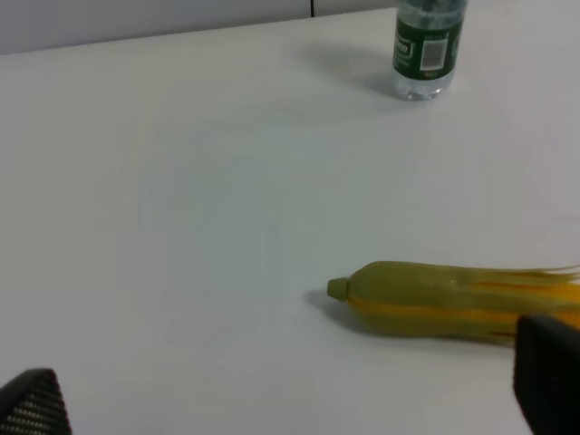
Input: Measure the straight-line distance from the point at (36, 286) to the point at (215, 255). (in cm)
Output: Around 14 centimeters.
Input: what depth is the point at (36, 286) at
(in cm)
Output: The depth is 44 centimeters.
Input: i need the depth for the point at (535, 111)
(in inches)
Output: The depth is 21 inches.
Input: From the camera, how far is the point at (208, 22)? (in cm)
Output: Close to 68 centimeters.
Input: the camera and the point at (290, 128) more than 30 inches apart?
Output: nope
